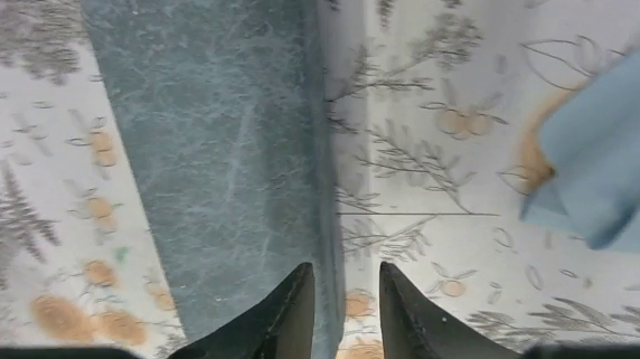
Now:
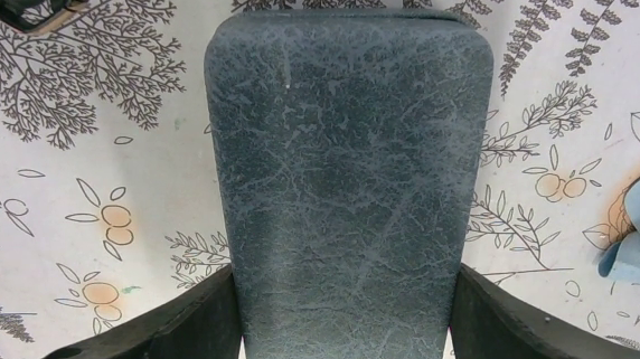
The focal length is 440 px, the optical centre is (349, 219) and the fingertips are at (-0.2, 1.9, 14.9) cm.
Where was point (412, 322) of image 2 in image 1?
[283, 232]
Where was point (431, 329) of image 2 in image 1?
[303, 240]
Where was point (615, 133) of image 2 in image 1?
[510, 66]
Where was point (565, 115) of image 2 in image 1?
[452, 48]
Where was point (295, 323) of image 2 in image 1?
[187, 226]
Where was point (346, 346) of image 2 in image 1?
[233, 251]
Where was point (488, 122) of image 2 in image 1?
[375, 56]
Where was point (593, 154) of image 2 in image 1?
[491, 89]
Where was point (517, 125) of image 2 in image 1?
[405, 60]
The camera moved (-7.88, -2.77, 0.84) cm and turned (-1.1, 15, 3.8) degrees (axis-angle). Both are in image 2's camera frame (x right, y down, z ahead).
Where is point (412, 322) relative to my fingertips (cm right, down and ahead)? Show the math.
Match in image 1: (283, 232)
Lens distortion: small
With the camera's turn undone = (283, 232) rotated by (1.1, -15, -3.8) degrees = (158, 233)
Parallax in x = 158 - 412 = -254 px
Pixels from centre = 158 - 349 = -191 px
Depth = (focal length * move right - pixels from centre * move ahead) / parallax = (440 * (-7.88) - (-191) * 0.84) / (-254) = (-3467.2 - (-160.44)) / (-254) = -3306.76 / (-254) = 13.0 cm
Right of the camera = (x - centre x) * depth / focal length = (412 - 349) * 13.0 / 440 = 1.9 cm
Down from the camera = (y - centre y) * depth / focal length = (322 - 219) * 13.0 / 440 = 3.0 cm
From the fingertips = (right, down, depth) - fingertips = (1.9, 3.0, 13.0) - (-0.2, 1.9, 14.9) = (2.1, 1.1, -1.9) cm
Between the fingers? maybe
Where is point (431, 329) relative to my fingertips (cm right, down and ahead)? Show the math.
Match in image 1: (303, 240)
Lens distortion: small
With the camera's turn undone = (303, 240) rotated by (1.1, -15, -3.8) degrees = (182, 240)
Parallax in x = 182 - 431 = -249 px
Pixels from centre = 182 - 349 = -167 px
Depth = (focal length * move right - pixels from centre * move ahead) / parallax = (440 * (-7.88) - (-167) * 0.84) / (-249) = (-3467.2 - (-140.28)) / (-249) = -3326.92 / (-249) = 13.4 cm
Right of the camera = (x - centre x) * depth / focal length = (431 - 349) * 13.4 / 440 = 2.5 cm
Down from the camera = (y - centre y) * depth / focal length = (329 - 219) * 13.4 / 440 = 3.4 cm
From the fingertips = (right, down, depth) - fingertips = (2.5, 3.4, 13.4) - (-0.2, 1.9, 14.9) = (2.7, 1.5, -1.5) cm
Between the fingers? maybe
